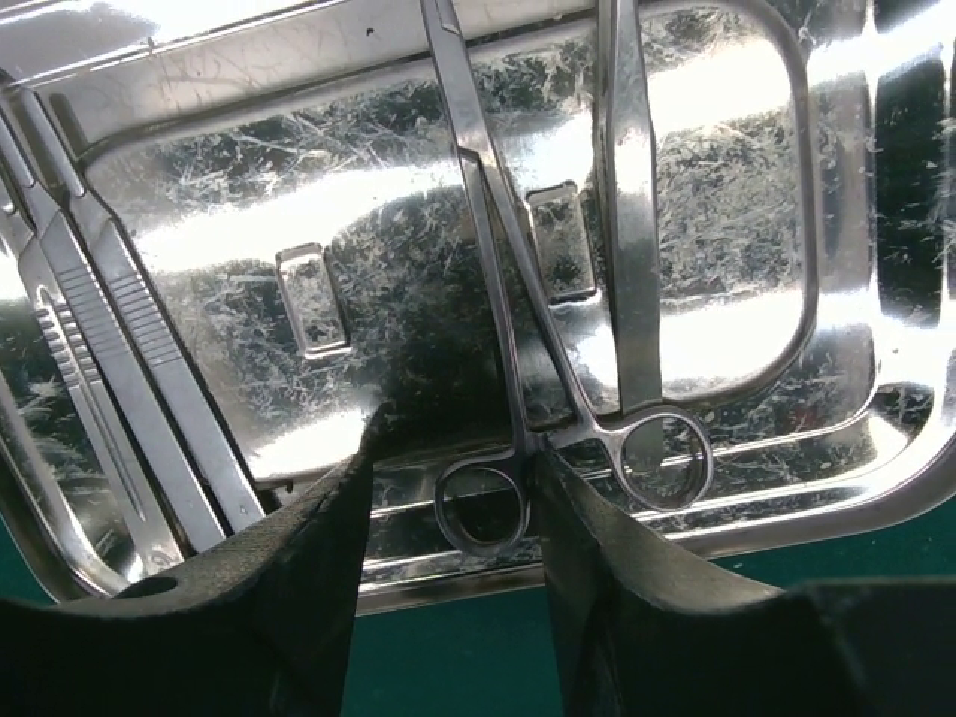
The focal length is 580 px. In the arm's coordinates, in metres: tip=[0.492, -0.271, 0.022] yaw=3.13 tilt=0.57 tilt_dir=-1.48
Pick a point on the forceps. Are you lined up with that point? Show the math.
Forceps: at (508, 299)
Going straight down, the gripper lands at: (456, 457)
Offset right in the image ~ 0.013 m
Offset up in the image ~ 0.041 m
Image right, in the arm's axes = (cos(yaw), sin(yaw)) = (cos(3.13), sin(3.13)) = (-1.000, 0.012)
Image up, in the arm's axes = (-sin(yaw), cos(yaw)) = (-0.012, -1.000)
Move = offset right * image right + offset up * image up = 0.013 * (-1.000, 0.012) + 0.041 * (-0.012, -1.000) = (-0.013, -0.041) m
New position = tip + move = (0.492, -0.271) + (-0.013, -0.041) = (0.479, -0.312) m
Length of the move = sqrt((-0.013)**2 + (-0.041)**2) = 0.043 m
Lined up (within 0.02 m)? 0.043 >= 0.02, so no
